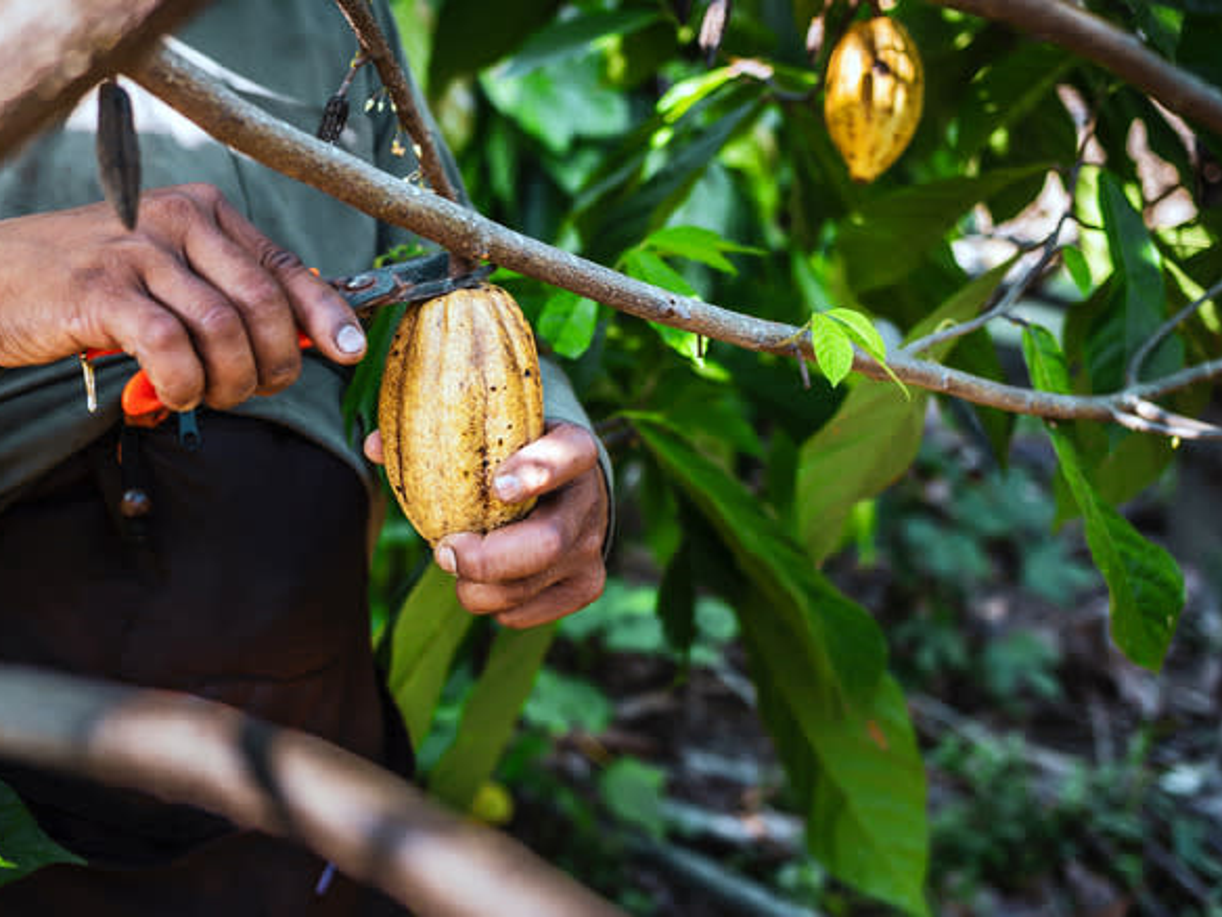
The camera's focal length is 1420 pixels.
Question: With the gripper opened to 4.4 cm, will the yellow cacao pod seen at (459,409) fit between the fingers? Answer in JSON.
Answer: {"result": false}

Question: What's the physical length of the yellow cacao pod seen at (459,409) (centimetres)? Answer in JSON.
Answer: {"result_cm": 9.9}

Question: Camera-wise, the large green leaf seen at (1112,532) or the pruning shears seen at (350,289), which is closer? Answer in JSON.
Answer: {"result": "pruning shears"}

